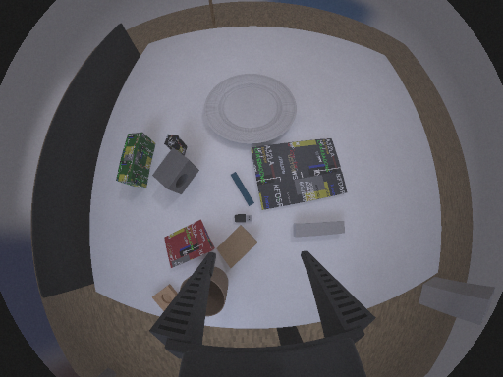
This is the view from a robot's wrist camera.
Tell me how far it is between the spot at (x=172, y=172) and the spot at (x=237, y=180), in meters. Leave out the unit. 0.125
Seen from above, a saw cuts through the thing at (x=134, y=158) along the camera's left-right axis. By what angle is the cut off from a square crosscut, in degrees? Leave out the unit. 5
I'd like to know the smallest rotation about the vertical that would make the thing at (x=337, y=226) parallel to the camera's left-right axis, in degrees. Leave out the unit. 0
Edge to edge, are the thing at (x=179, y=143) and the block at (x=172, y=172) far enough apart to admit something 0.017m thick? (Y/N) N
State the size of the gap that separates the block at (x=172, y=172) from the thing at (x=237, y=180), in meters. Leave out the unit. 0.067
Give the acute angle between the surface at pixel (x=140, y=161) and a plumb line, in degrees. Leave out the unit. 0
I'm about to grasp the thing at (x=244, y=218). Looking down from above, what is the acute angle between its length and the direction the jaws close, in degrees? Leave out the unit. 1
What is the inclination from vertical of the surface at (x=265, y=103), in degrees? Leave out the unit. 90
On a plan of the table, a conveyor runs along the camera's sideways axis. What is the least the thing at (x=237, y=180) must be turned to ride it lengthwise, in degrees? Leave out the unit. 59
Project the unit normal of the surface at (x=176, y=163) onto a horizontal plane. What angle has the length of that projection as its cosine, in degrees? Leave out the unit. 90
